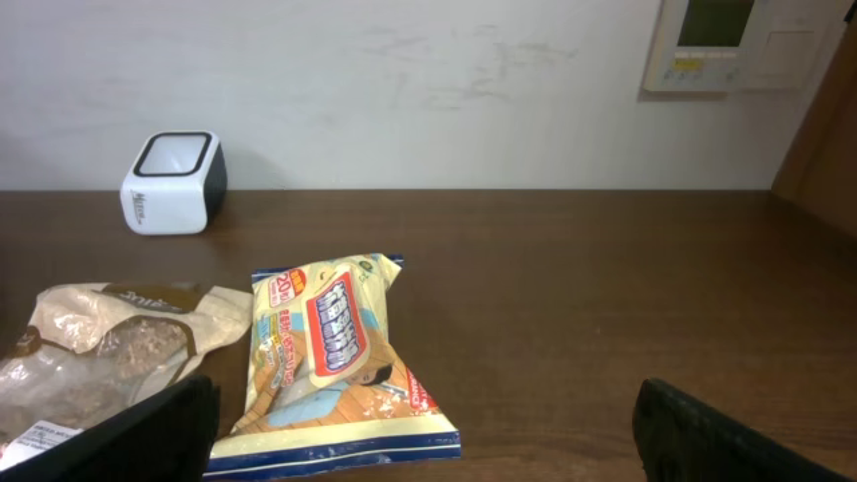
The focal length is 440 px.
Operator: Does a 9 cm opening suffice to grasp the white barcode scanner across its width?
1) Yes
2) No
Robot: 2
Operator: Please tell me the depth of the bag at (340,409) as seen from the camera.
1) 23 cm
2) 108 cm
3) 11 cm
4) 50 cm
Robot: 1
Operator: How much distance separates the camera from the white barcode scanner?
1) 31 cm
2) 75 cm
3) 118 cm
4) 48 cm
Robot: 4
